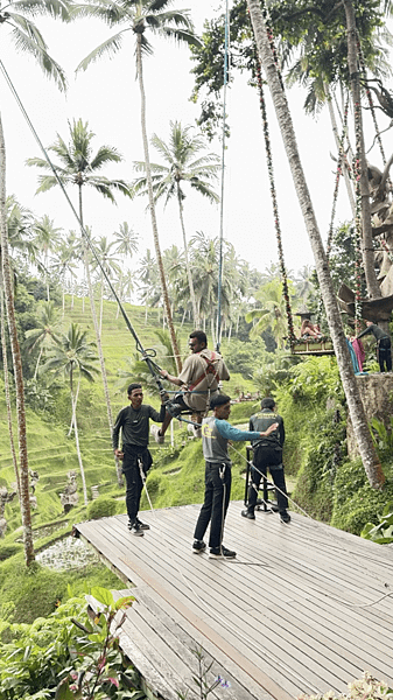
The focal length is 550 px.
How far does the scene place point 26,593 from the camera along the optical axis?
16.1m

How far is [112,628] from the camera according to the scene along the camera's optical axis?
13.7 feet

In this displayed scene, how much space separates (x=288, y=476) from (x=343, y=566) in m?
7.92

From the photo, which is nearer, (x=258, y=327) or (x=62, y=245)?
(x=258, y=327)

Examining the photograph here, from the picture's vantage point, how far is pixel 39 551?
2139 centimetres

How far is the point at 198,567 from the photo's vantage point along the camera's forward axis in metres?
5.45

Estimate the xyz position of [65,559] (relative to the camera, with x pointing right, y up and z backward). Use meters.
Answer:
(-4.48, -7.18, -18.98)

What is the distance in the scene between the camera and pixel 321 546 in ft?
19.8

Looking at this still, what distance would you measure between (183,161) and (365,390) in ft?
63.7

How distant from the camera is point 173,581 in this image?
509 cm

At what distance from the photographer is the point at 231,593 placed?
4.75 metres

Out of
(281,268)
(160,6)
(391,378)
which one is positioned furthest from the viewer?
(160,6)

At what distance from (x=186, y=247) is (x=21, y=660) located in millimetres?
25310

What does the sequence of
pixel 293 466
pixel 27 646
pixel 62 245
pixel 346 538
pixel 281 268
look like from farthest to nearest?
pixel 62 245 → pixel 293 466 → pixel 281 268 → pixel 346 538 → pixel 27 646

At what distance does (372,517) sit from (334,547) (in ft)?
5.36

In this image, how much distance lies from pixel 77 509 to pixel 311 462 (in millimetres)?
20794

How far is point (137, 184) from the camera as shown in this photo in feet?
83.6

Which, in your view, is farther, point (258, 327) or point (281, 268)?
point (258, 327)

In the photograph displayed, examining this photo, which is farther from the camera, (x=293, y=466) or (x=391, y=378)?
(x=293, y=466)

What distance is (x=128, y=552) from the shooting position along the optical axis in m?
6.09

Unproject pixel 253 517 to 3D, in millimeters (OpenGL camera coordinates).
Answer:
(749, -2194, -7262)

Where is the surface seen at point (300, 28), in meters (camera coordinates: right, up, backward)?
(2.11, 6.52, -11.23)

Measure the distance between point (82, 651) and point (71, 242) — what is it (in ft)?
209
